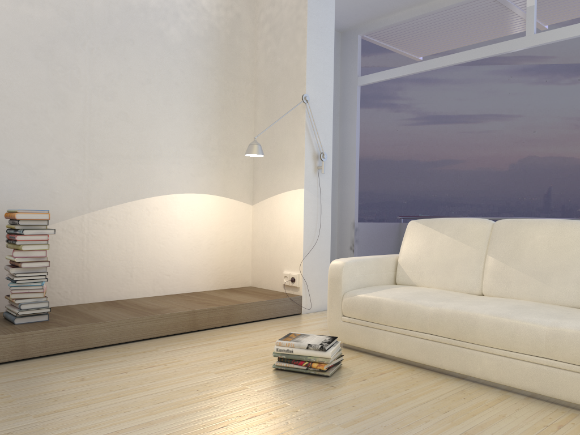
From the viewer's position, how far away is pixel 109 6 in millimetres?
3870

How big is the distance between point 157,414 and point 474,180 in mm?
9402

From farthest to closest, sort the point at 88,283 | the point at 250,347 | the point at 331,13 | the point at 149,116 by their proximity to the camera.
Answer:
1. the point at 331,13
2. the point at 149,116
3. the point at 88,283
4. the point at 250,347

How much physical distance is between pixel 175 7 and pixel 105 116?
1.18 m

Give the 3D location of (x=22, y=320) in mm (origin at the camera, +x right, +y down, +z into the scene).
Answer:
(-1629, 626, 3058)

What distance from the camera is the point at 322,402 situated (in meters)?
2.29

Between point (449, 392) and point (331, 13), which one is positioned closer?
point (449, 392)

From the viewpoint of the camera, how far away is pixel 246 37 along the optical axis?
4.78 metres

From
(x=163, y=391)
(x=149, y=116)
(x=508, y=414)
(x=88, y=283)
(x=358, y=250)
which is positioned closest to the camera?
(x=508, y=414)

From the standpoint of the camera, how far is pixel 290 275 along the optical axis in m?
4.41

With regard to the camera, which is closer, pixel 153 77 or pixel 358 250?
pixel 153 77

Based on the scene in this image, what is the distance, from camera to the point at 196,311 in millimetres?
3612

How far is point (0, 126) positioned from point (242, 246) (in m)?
2.23

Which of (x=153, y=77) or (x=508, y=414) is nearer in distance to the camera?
(x=508, y=414)

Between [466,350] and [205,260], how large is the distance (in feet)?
8.31

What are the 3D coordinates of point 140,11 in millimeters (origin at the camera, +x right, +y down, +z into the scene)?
(-1205, -1657, 4041)

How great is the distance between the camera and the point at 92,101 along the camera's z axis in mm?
3793

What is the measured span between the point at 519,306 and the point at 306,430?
4.57ft

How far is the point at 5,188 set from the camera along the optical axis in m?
3.40

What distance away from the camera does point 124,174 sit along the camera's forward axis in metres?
3.97

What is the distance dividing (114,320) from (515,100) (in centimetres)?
952

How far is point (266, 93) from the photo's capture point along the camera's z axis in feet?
15.5

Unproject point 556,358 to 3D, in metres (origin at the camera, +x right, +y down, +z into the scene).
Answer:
(1.22, 0.65, 2.31)
